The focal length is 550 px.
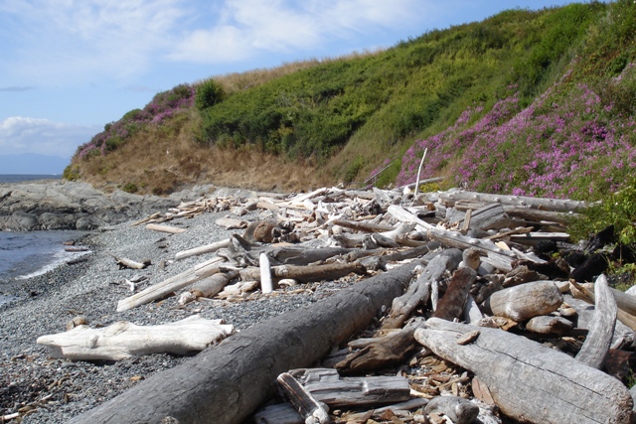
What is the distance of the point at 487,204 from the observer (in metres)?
11.1

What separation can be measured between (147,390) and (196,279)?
5.23 metres

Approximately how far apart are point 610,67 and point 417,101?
1478 cm

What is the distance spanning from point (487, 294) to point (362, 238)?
413 centimetres

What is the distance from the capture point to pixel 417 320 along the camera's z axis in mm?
5793

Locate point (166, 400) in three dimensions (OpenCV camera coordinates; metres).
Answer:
(-0.99, 1.24, 3.62)

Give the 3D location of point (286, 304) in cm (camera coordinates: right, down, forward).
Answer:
(-38, 113, 674)

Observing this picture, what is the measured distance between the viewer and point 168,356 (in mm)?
5559

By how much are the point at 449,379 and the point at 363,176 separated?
24591 millimetres

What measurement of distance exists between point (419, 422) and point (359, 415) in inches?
18.1

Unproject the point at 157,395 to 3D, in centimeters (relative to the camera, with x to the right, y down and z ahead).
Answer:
(-107, 122, 368)

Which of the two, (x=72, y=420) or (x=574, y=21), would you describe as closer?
(x=72, y=420)

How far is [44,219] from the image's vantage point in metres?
29.5

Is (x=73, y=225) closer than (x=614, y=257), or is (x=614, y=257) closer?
(x=614, y=257)

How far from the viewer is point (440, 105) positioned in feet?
96.0

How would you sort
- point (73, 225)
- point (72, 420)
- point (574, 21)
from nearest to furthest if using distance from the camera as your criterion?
point (72, 420) → point (574, 21) → point (73, 225)

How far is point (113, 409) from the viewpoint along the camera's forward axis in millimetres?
3539

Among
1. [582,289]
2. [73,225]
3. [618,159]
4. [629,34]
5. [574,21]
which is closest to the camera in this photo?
[582,289]

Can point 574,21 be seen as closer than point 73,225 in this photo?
Yes

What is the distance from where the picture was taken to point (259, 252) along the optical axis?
30.7 feet

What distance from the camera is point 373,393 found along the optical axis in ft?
14.3

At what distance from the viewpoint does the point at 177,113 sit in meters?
43.7

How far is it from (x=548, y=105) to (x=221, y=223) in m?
11.0
